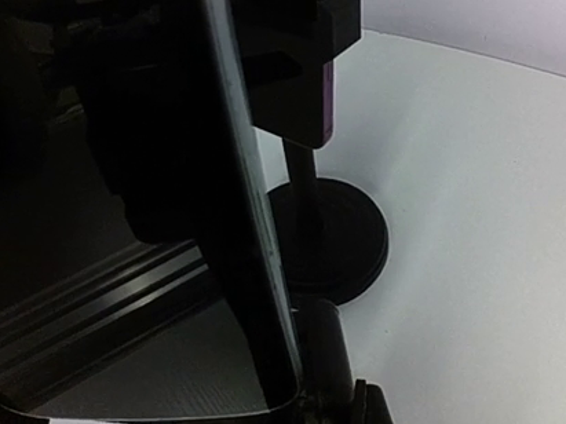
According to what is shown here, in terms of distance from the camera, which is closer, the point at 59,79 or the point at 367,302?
the point at 59,79

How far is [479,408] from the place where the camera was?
26.0 cm

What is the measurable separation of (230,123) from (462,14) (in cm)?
53.6

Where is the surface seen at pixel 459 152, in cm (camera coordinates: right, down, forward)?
(15.6, -5.2, 39.6)

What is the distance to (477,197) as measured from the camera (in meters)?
0.363

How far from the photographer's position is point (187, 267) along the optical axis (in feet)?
0.204

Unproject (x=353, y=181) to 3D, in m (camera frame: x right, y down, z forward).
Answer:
(0.059, -0.026, 0.392)

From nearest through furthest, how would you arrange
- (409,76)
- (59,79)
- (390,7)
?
1. (59,79)
2. (409,76)
3. (390,7)

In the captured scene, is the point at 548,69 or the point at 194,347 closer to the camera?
the point at 194,347

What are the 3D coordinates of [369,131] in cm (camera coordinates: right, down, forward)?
(8.0, -7.4, 42.9)

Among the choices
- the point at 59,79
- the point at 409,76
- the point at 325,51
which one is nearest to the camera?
the point at 59,79

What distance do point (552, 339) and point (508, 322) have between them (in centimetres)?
3.4

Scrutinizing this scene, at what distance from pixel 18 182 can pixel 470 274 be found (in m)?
0.319

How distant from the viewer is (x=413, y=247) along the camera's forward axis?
0.343m

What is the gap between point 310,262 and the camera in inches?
12.97

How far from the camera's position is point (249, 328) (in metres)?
0.070

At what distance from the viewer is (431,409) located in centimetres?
26.6

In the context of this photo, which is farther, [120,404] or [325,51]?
[325,51]

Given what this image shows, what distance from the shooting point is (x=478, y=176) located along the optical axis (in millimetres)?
375

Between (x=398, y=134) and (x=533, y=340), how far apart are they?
223 millimetres

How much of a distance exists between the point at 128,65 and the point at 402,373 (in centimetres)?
28.1

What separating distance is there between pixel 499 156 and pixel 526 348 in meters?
0.182

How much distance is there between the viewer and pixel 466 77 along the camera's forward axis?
46.3cm
